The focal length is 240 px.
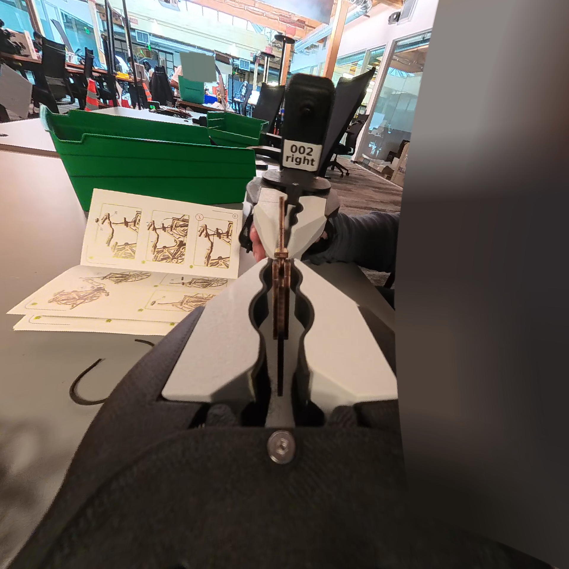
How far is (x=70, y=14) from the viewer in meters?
4.52

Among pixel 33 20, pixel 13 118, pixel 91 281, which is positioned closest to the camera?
pixel 91 281

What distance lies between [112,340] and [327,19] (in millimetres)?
6688

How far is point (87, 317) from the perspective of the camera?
201 mm

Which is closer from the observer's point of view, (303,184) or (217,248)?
(303,184)

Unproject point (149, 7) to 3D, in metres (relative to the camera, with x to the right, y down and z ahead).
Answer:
(-2.657, -5.444, 4.698)

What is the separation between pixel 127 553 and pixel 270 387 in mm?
151

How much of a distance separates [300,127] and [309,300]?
0.21 metres

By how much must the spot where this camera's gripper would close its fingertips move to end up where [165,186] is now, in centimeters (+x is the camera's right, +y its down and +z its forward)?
(-19.2, -14.4, 23.4)

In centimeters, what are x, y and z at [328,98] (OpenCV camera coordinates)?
(3.8, -16.3, 20.9)

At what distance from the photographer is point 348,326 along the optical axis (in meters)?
0.09

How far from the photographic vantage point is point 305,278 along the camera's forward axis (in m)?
0.11

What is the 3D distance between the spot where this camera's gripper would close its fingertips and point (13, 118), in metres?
5.11

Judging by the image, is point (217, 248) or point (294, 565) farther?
point (217, 248)

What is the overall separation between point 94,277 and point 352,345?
258 millimetres

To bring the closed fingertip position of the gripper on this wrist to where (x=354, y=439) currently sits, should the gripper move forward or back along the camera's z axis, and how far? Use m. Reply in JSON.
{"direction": "back", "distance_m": 0.101}

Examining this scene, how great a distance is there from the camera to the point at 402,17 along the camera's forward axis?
14.628ft

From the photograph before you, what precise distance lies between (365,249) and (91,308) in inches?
13.02

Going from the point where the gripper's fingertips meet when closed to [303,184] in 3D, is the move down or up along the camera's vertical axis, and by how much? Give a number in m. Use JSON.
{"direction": "up", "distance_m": 0.085}

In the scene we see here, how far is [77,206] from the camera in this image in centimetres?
35.7

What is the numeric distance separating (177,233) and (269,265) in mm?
197

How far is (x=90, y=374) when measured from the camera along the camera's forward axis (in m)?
0.17

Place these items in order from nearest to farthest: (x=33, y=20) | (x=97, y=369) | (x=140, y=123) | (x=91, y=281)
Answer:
(x=97, y=369) < (x=91, y=281) < (x=140, y=123) < (x=33, y=20)

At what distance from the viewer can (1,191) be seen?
35.1 cm

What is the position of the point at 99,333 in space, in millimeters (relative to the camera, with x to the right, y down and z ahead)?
(-151, 40, 195)

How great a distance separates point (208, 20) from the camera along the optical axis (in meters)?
4.95

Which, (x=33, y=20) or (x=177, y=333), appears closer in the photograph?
(x=177, y=333)
